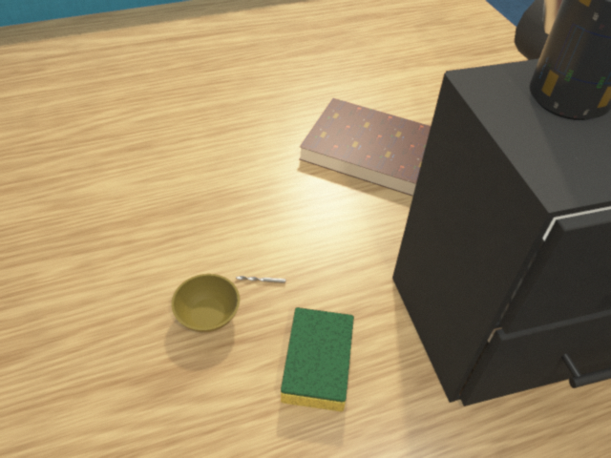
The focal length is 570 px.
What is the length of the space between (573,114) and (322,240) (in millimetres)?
402

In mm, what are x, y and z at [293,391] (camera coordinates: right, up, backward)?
(-13, -178, -624)

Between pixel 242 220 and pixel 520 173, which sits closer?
pixel 520 173

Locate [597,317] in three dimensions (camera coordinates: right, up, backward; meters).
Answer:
(0.284, -0.086, -0.556)

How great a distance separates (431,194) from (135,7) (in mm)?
902

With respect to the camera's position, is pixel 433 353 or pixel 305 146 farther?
pixel 305 146

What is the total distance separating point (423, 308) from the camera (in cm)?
68.1

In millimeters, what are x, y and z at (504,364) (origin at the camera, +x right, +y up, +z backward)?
(203, -139, -582)

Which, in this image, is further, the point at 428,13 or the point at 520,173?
the point at 428,13

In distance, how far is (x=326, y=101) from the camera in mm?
1026

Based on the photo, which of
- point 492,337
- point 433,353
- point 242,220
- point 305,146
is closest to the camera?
point 492,337

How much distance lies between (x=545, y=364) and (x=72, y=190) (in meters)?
0.685

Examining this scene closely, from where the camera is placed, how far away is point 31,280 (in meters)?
0.746

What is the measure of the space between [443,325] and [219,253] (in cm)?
32.1

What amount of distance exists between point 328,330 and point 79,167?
1.594ft

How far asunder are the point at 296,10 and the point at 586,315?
0.928 metres

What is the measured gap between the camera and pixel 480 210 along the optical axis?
1.672 ft

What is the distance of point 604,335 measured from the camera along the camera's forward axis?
596 mm

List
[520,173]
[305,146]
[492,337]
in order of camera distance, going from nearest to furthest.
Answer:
[520,173]
[492,337]
[305,146]

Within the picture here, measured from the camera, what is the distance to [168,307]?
72.6 cm

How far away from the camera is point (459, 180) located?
0.538 meters

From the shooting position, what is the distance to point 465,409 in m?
0.650

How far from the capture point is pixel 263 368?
26.56 inches
